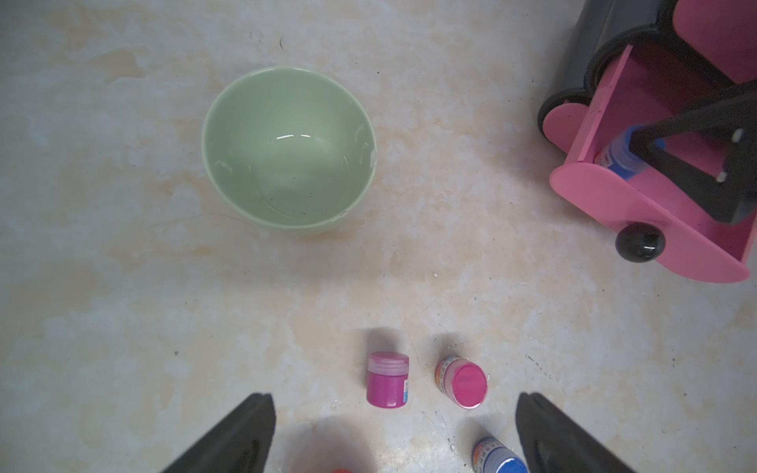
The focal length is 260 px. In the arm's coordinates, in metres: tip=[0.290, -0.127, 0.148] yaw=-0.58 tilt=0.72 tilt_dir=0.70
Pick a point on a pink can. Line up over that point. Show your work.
Pink can: pixel (461, 377)
Going straight down, the gripper lands at: (346, 345)
Offset right in the image ≈ 0.087 m
Offset up in the image ≈ -0.021 m
Image right, in the arm's axes = (cos(yaw), sin(yaw)) = (cos(-0.58), sin(-0.58)) = (0.836, -0.548)
Image up, in the arm's axes = (-sin(yaw), cos(yaw)) = (0.548, 0.836)
Move = offset right × image right + offset up × image up = 0.087 × (0.836, -0.548) + (-0.021) × (0.548, 0.836) = (0.061, -0.065) m
Target = tip + move = (0.290, -0.127) + (0.061, -0.065) = (0.351, -0.192) m
Length of the move = √(0.061² + (-0.065)²) = 0.089 m
Lined up before the move (within 0.02 m)? 0.089 ≥ 0.02, so no
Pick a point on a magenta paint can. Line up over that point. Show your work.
Magenta paint can: pixel (387, 363)
Going straight down, the gripper lands at: (346, 345)
Offset right in the image ≈ 0.028 m
Offset up in the image ≈ -0.009 m
Image right, in the arm's axes = (cos(yaw), sin(yaw)) = (cos(-0.58), sin(-0.58)) = (0.836, -0.548)
Image up, in the arm's axes = (-sin(yaw), cos(yaw)) = (0.548, 0.836)
Move = offset right × image right + offset up × image up = 0.028 × (0.836, -0.548) + (-0.009) × (0.548, 0.836) = (0.018, -0.023) m
Target = tip + move = (0.290, -0.127) + (0.018, -0.023) = (0.308, -0.150) m
Length of the move = √(0.018² + (-0.023)²) = 0.029 m
Lined up before the move (within 0.02 m)? 0.029 ≥ 0.02, so no
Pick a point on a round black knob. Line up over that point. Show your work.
Round black knob: pixel (640, 242)
Going straight down, the gripper lands at: (346, 345)
Offset right in the image ≈ 0.208 m
Offset up in the image ≈ 0.074 m
Image right, in the arm's axes = (cos(yaw), sin(yaw)) = (cos(-0.58), sin(-0.58)) = (0.836, -0.548)
Image up, in the arm's axes = (-sin(yaw), cos(yaw)) = (0.548, 0.836)
Move = offset right × image right + offset up × image up = 0.208 × (0.836, -0.548) + 0.074 × (0.548, 0.836) = (0.214, -0.052) m
Target = tip + move = (0.290, -0.127) + (0.214, -0.052) = (0.504, -0.179) m
Length of the move = √(0.214² + (-0.052)²) = 0.220 m
Lined up before the move (within 0.02 m)? 0.220 ≥ 0.02, so no
